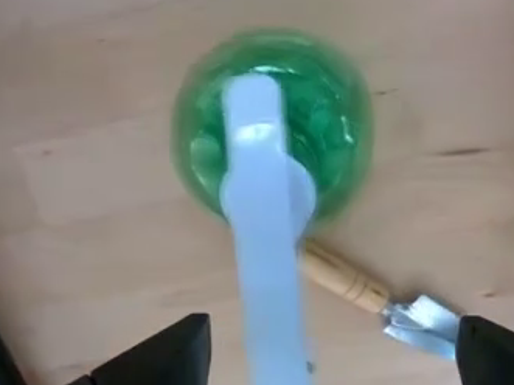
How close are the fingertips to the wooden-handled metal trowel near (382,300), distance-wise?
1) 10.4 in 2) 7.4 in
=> 2) 7.4 in
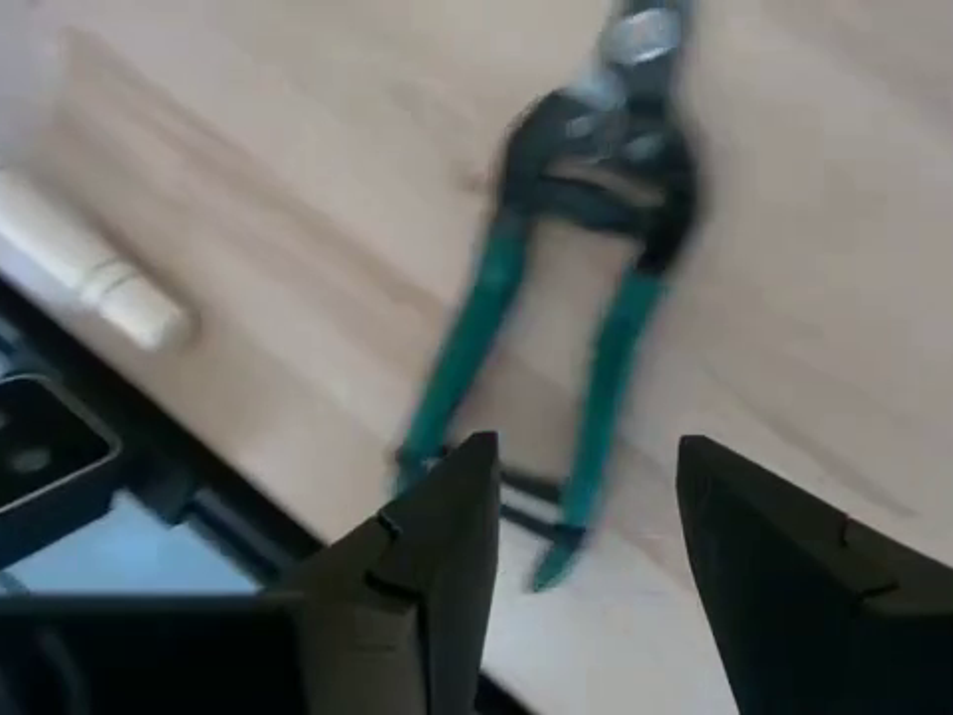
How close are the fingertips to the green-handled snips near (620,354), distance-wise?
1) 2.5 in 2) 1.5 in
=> 2) 1.5 in
